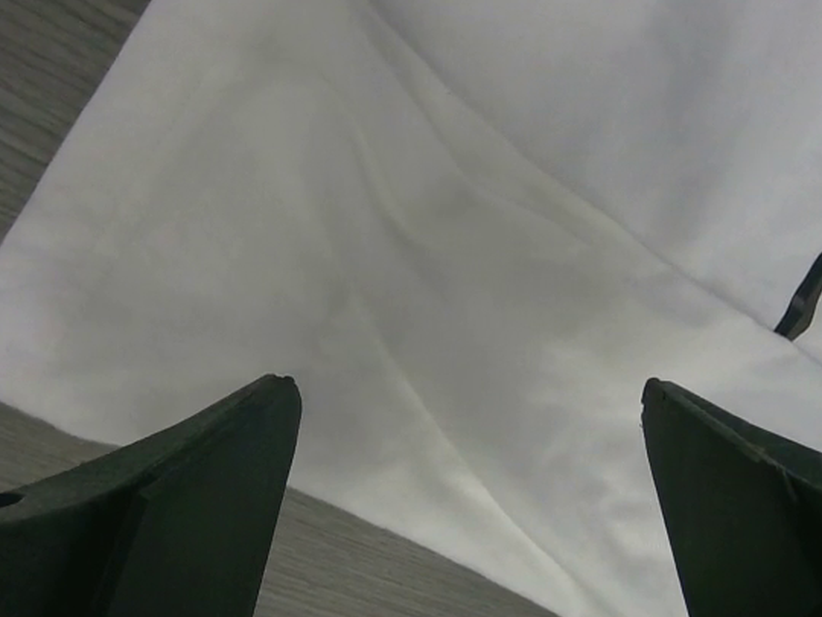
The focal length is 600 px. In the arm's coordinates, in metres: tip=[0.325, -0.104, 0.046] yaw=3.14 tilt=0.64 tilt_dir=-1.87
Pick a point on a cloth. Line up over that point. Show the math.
Cloth: at (469, 194)
Where the gripper would land: (447, 356)
Gap right in the image ~ 0.007 m
Gap up in the image ~ 0.048 m
Image right, in the arm's axes = (cos(yaw), sin(yaw)) = (cos(3.14), sin(3.14)) = (-1.000, 0.002)
Image up, in the arm's axes = (-sin(yaw), cos(yaw)) = (-0.002, -1.000)
Move = gap right * image right + gap up * image up = 0.007 * (-1.000, 0.002) + 0.048 * (-0.002, -1.000) = (-0.007, -0.048) m
New position = tip + move = (0.325, -0.104) + (-0.007, -0.048) = (0.318, -0.152) m
Distance to move = sqrt((-0.007)**2 + (-0.048)**2) = 0.049 m
Already lined up (within 0.02 m)? 0.049 >= 0.02, so no
